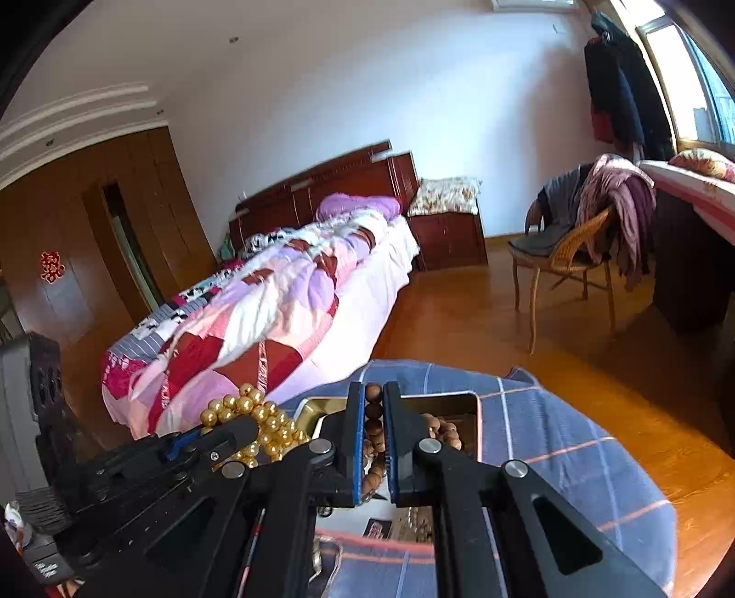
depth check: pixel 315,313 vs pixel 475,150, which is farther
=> Pixel 475,150
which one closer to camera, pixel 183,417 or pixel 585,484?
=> Pixel 585,484
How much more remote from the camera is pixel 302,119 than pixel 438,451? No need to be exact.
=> 199 centimetres
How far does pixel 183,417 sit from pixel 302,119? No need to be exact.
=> 254 centimetres
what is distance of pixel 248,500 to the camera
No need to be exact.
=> 6 centimetres
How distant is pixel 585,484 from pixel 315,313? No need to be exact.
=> 82 centimetres
